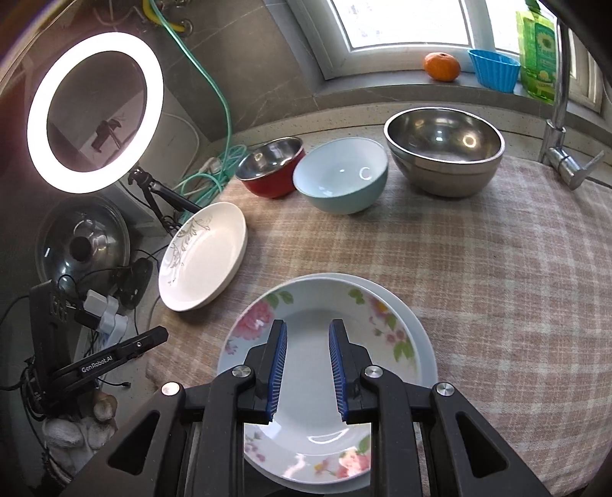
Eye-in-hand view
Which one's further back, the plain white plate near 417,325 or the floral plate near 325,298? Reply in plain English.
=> Probably the floral plate.
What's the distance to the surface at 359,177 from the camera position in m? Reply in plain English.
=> Its depth is about 0.27 m.
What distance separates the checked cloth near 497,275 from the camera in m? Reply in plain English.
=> About 0.18 m from the camera.
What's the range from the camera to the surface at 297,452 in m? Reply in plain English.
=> Looks like 0.16 m.
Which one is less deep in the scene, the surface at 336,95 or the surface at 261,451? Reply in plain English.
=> The closer one is the surface at 261,451.
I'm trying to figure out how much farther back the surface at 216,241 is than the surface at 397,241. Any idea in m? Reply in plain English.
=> Roughly 0.11 m.
